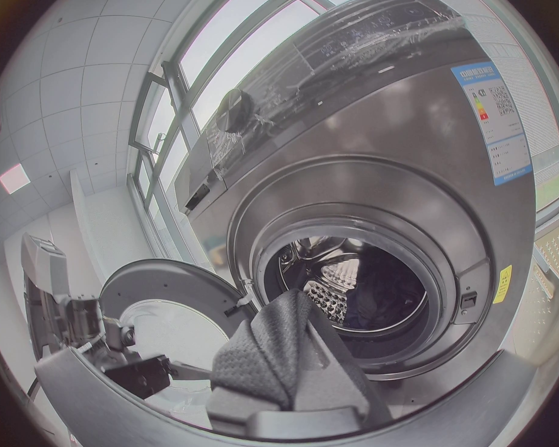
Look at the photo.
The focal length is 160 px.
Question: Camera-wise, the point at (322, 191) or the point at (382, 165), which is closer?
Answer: The point at (382, 165).

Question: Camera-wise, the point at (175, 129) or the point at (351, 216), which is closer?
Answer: The point at (351, 216).

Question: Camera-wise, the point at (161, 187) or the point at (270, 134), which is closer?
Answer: The point at (270, 134).

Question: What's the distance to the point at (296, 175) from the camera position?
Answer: 0.178 m.

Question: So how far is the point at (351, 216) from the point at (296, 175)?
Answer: 0.077 m.

